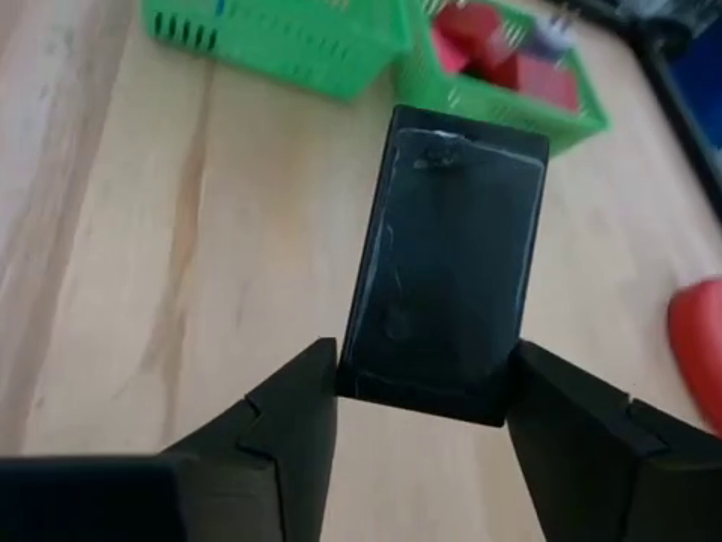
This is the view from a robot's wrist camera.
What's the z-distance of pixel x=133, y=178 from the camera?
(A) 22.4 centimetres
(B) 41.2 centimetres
A
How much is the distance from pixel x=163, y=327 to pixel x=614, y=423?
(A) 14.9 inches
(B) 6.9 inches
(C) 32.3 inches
B
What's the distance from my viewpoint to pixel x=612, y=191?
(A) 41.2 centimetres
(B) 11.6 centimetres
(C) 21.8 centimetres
A
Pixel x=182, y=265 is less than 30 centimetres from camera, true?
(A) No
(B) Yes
B
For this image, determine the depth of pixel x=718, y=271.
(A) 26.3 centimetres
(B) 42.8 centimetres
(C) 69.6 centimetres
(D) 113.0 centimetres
B
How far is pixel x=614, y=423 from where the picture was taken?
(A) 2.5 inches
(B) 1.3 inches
A
